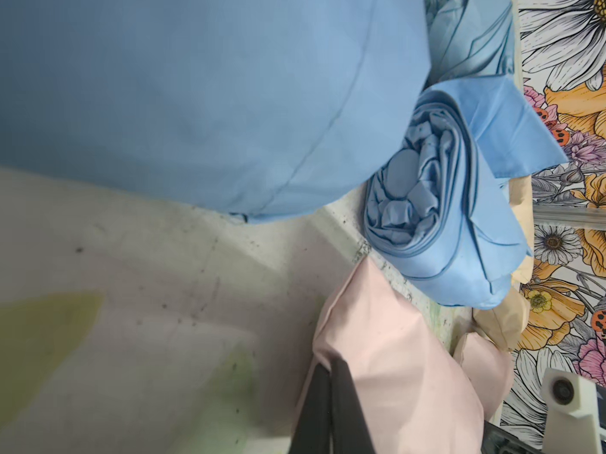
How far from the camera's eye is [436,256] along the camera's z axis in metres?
0.120

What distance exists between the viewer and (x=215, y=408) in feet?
0.295

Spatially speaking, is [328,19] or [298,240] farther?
[298,240]

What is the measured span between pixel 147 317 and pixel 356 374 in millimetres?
64

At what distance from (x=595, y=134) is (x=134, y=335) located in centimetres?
82.2

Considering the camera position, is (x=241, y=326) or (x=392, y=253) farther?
(x=392, y=253)

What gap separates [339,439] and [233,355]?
4.0 cm

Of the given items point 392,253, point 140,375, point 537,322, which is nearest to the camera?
point 140,375

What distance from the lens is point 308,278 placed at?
113 mm

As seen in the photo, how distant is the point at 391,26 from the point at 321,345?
83mm

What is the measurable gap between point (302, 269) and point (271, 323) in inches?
0.82

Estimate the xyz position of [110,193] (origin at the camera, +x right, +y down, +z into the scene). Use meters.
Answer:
(-0.040, -0.007, 0.065)

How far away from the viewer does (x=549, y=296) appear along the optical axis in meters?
0.712

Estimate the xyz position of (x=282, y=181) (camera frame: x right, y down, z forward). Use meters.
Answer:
(-0.004, -0.010, 0.065)

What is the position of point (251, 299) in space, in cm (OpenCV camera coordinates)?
(-1.6, 2.1, 9.5)

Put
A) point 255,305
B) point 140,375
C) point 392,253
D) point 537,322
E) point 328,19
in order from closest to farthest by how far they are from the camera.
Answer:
point 328,19 → point 140,375 → point 255,305 → point 392,253 → point 537,322

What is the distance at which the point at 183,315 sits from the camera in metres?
0.080

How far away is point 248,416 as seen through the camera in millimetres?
99

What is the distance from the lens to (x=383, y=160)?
0.074 meters

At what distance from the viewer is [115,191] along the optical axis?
6.6cm

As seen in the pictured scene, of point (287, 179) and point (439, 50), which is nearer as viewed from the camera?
point (287, 179)

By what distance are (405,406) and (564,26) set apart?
611 millimetres

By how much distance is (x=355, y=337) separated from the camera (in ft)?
0.316
